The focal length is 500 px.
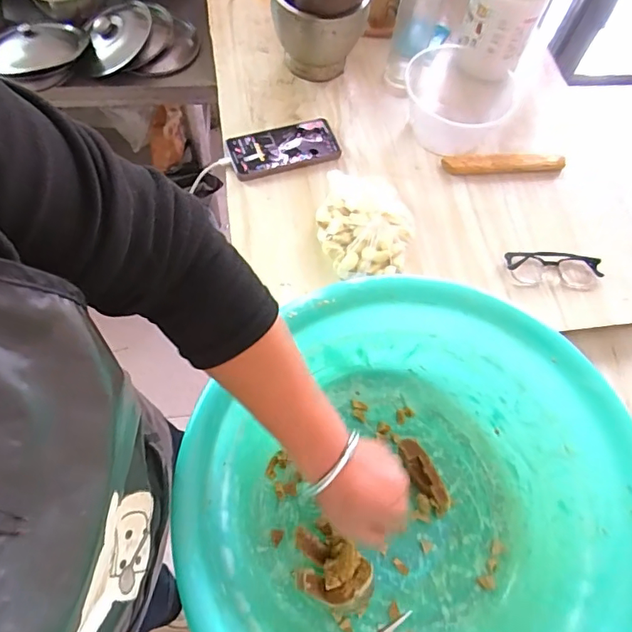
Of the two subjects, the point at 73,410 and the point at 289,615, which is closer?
the point at 73,410

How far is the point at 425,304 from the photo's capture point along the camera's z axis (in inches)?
20.96

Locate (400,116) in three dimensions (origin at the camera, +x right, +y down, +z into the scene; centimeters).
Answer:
(13.3, -31.4, 78.8)

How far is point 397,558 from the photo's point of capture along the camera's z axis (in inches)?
21.77

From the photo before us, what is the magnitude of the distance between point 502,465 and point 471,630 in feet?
0.592

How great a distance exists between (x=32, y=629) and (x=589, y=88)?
2229 mm

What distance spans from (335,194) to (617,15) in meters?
2.260

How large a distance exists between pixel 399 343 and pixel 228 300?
0.938 feet

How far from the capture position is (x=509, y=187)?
763 mm

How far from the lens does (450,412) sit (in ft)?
2.079

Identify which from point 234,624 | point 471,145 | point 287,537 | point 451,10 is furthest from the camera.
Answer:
point 451,10

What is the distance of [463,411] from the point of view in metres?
0.628

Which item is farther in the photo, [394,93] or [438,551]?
[394,93]

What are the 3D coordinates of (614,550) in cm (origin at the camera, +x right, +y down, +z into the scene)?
(27.2, 21.4, 45.8)

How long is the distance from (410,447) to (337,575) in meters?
0.161

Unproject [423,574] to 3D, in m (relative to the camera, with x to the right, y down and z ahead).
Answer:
(0.119, 0.287, 0.556)

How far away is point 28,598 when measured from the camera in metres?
0.190

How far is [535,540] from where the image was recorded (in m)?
0.556

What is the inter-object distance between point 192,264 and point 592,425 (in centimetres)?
41.1

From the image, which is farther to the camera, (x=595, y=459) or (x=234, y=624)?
(x=595, y=459)

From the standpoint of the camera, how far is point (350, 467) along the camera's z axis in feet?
1.418

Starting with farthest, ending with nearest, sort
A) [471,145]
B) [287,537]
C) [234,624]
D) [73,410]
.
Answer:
[471,145] → [287,537] → [234,624] → [73,410]

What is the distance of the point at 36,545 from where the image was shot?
0.655 feet
